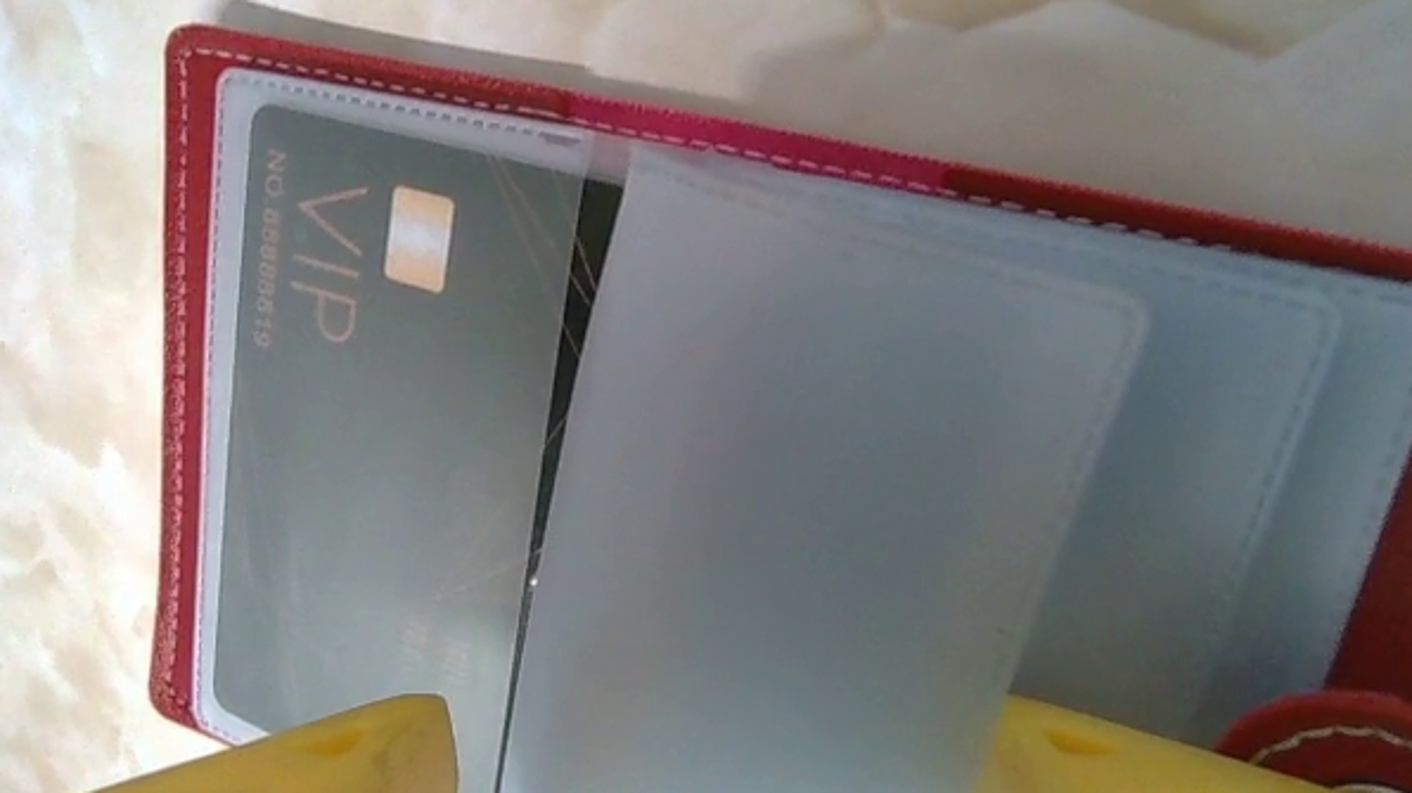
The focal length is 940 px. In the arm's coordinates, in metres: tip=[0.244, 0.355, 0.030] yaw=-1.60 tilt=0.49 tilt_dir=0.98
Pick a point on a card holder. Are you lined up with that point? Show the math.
Card holder: pixel (176, 403)
Where the gripper would land: (709, 735)
Error right in the picture ≈ -0.087 m
Error up in the picture ≈ 0.025 m
Picture right, in the arm's axes = (cos(yaw), sin(yaw)) = (cos(-1.60), sin(-1.60)) = (-0.029, -1.000)
Picture up, in the arm's axes = (-sin(yaw), cos(yaw)) = (1.000, -0.029)
Move = error right * picture right + error up * picture up = -0.087 * (-0.029, -1.000) + 0.025 * (1.000, -0.029) = (0.028, 0.086) m
Goal = tip + move = (0.244, 0.355) + (0.028, 0.086) = (0.272, 0.441) m
Length of the move = sqrt(0.028^2 + 0.086^2) = 0.090 m
Lined up (within 0.02 m)? 0.090 >= 0.02, so no
